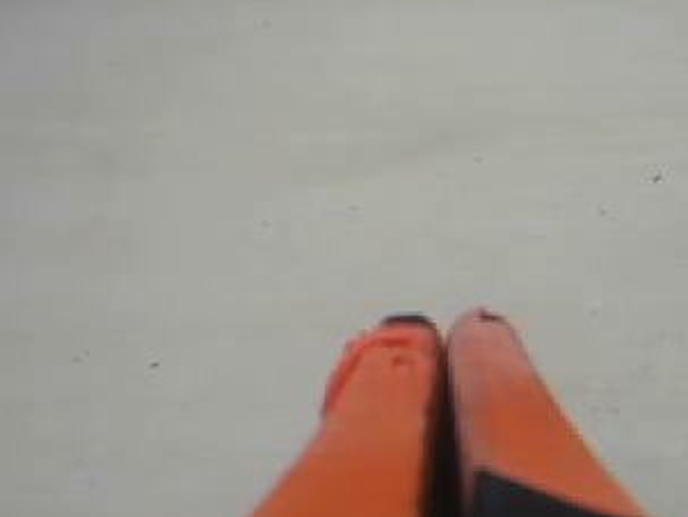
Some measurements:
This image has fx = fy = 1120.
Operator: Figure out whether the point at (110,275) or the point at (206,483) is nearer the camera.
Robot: the point at (206,483)
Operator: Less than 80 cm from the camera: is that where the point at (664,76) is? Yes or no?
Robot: yes
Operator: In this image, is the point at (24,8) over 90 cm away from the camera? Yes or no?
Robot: no
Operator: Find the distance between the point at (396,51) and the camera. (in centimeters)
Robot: 60.4 cm
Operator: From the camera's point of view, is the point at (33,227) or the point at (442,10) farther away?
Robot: the point at (442,10)
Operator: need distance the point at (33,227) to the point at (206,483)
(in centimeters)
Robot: 17.3 cm
